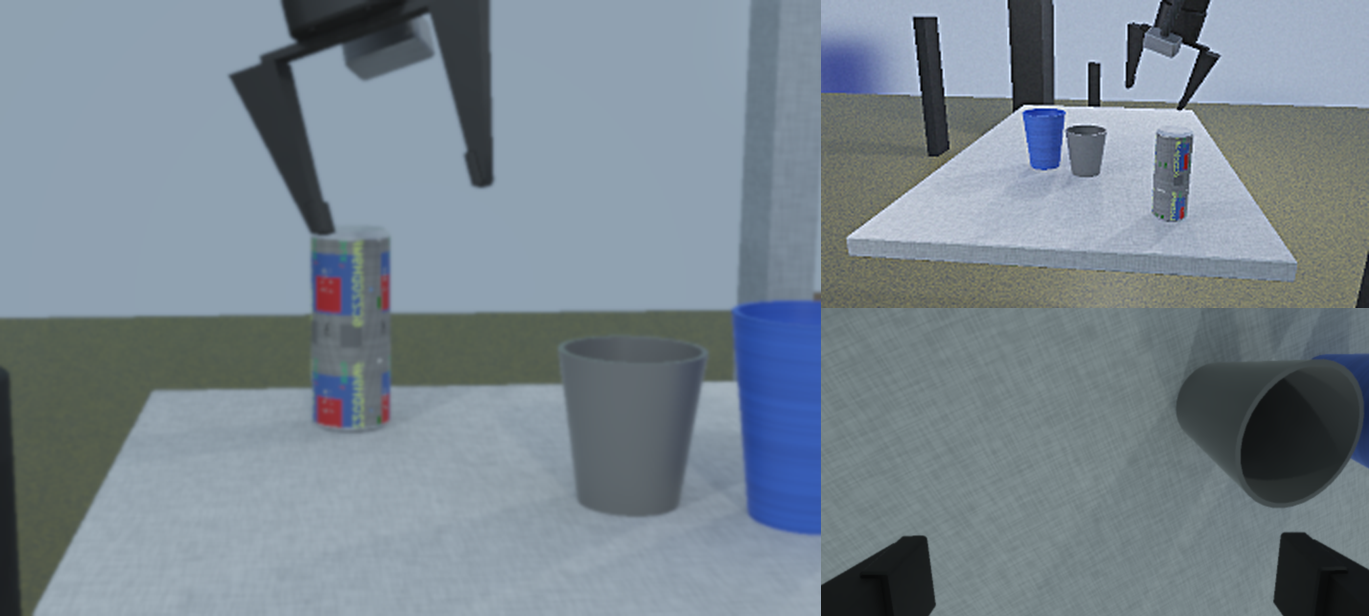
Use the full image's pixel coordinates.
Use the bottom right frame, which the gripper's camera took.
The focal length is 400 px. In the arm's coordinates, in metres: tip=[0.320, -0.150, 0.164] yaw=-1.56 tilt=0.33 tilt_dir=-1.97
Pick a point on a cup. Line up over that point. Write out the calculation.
Cup: pixel (1281, 427)
Where the gripper would land: (1025, 419)
Gap right in the picture ≈ 0.158 m
Gap up in the picture ≈ -0.010 m
Picture right, in the arm's axes = (cos(yaw), sin(yaw)) = (cos(-1.56), sin(-1.56)) = (0.011, -1.000)
Picture up, in the arm's axes = (-sin(yaw), cos(yaw)) = (1.000, 0.011)
Move = gap right × picture right + gap up × picture up = 0.158 × (0.011, -1.000) + (-0.010) × (1.000, 0.011) = (-0.008, -0.158) m
New position = tip + move = (0.320, -0.150) + (-0.008, -0.158) = (0.312, -0.308) m
Distance to move = √((-0.008)² + (-0.158)²) = 0.158 m
Lined up before the move (within 0.02 m)? 0.158 ≥ 0.02, so no
